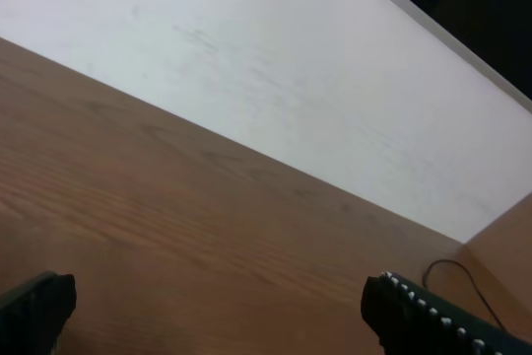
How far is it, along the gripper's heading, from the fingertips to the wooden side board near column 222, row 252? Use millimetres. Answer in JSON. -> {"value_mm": 227}
